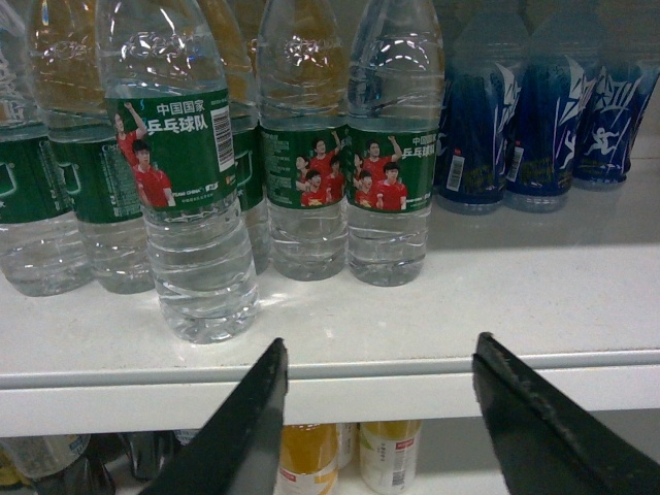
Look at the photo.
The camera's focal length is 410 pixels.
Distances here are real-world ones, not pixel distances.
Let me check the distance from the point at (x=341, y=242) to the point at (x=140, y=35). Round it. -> 19 centimeters
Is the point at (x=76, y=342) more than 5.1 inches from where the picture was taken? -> yes
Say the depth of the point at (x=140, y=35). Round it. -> 19 centimeters
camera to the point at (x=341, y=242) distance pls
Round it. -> 32 centimeters
